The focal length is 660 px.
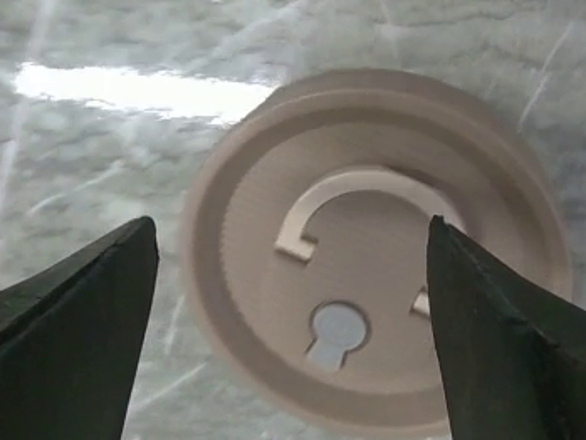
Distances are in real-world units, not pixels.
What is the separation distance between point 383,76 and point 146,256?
80mm

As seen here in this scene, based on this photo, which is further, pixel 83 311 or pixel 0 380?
pixel 83 311

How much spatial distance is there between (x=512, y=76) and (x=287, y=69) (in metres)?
0.064

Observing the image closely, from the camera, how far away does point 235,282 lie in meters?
0.208

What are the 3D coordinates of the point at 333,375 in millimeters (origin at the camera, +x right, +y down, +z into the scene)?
(13, 49, 214)

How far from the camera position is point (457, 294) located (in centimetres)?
11.4

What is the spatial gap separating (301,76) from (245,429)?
0.451 feet

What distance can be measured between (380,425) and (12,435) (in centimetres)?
14.7

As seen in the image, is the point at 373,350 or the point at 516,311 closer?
the point at 516,311

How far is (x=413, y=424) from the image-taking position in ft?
0.689

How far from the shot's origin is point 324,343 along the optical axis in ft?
0.680

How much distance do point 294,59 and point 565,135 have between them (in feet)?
0.261

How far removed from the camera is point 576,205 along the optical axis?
0.615 feet

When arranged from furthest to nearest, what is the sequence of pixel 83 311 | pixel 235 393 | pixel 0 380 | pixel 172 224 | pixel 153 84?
pixel 235 393 → pixel 172 224 → pixel 153 84 → pixel 83 311 → pixel 0 380

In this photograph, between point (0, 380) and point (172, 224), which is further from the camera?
point (172, 224)

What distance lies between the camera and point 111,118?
214 millimetres

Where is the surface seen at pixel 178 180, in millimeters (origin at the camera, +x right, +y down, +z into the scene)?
(-37, -13, 217)

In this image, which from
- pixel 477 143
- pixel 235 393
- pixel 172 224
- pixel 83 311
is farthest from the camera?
pixel 235 393

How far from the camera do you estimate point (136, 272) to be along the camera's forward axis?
135 millimetres

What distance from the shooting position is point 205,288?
20.8 centimetres

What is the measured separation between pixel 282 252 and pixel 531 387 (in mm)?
126

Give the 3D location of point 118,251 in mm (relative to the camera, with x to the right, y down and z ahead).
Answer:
(-32, 5, 123)

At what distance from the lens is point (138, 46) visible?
0.658 ft
